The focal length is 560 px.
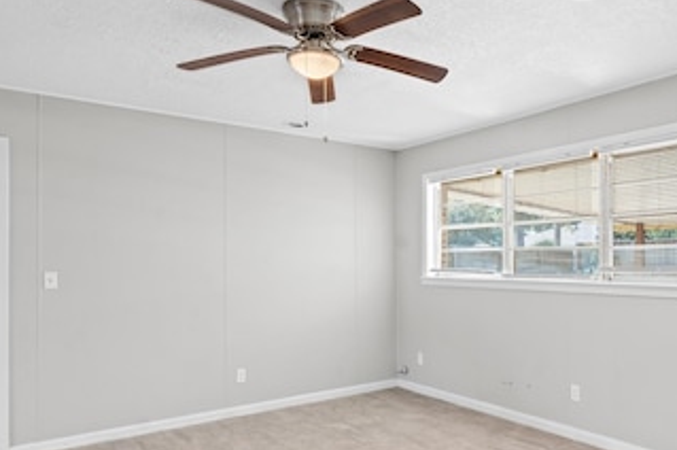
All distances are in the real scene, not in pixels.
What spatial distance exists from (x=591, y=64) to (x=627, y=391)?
2182 mm

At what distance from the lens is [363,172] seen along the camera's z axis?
19.4 ft

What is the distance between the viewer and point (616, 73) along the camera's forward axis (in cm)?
336

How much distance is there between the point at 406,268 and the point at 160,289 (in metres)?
2.32

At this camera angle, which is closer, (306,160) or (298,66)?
(298,66)

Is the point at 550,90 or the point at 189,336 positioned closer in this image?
the point at 550,90

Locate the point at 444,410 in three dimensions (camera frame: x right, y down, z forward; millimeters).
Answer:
(973, 1670, 4831)

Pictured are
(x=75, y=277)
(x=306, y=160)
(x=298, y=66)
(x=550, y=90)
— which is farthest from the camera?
(x=306, y=160)

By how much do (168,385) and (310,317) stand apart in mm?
1347

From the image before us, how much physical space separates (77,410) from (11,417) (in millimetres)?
384

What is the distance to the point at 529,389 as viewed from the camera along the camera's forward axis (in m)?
4.25

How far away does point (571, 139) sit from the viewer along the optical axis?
159 inches

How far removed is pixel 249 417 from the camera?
16.4ft

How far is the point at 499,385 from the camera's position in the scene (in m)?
4.56

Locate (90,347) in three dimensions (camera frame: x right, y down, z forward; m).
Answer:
(-1.79, 0.94, 4.64)

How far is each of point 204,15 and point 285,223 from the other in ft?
8.89

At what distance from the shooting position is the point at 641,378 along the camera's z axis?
3.36 metres

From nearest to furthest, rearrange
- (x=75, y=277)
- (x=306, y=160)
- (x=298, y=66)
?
(x=298, y=66) < (x=75, y=277) < (x=306, y=160)

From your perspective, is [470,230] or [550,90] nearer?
[550,90]

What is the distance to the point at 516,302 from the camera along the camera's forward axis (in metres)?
4.45

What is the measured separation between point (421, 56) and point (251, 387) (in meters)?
3.32

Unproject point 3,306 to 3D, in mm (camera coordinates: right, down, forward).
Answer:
(-2211, 582, 4376)

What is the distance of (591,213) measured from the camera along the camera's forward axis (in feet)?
12.9
